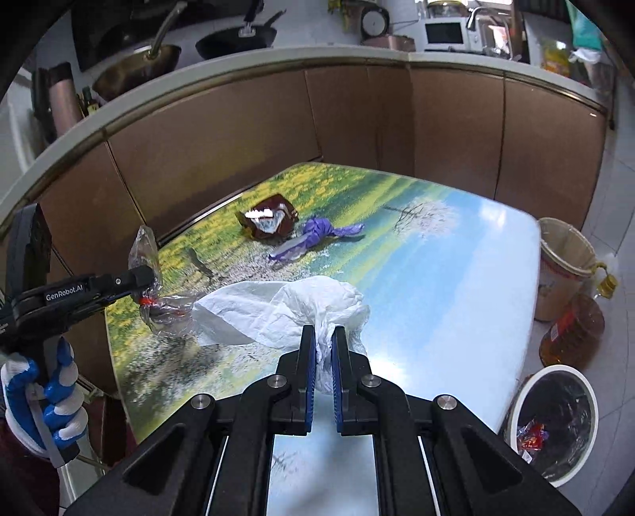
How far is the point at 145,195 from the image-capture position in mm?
452

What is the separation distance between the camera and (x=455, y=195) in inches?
14.89

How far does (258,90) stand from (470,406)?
74.7 centimetres

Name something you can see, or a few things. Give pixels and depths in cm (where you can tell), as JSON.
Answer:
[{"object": "white crumpled tissue", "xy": [286, 305], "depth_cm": 14.4}, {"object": "dark red snack packet", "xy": [270, 220], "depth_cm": 35.8}, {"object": "purple wrapper", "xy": [317, 234], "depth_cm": 32.0}, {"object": "microwave", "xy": [444, 33]}, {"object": "black liner", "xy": [556, 420]}, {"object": "table", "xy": [456, 278], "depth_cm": 25.0}]

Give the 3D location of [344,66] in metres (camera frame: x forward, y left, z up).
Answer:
(0.616, -0.071, 0.690)

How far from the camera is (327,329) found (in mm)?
121

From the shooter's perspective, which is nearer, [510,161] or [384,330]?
[384,330]

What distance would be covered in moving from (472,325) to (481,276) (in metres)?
0.072

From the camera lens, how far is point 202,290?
31.2 cm

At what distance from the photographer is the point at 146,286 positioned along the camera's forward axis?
18.3 centimetres

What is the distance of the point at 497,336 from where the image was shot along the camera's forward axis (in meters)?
0.187

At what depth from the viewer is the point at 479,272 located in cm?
24.8

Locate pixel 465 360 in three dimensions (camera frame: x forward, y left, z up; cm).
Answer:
(18.2, -12.6, -7.9)

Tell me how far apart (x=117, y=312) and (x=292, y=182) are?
0.451 meters

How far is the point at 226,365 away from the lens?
0.724 ft

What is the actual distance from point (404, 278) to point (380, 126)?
85.0cm

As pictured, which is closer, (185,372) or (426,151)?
(185,372)

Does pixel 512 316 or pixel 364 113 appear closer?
pixel 512 316
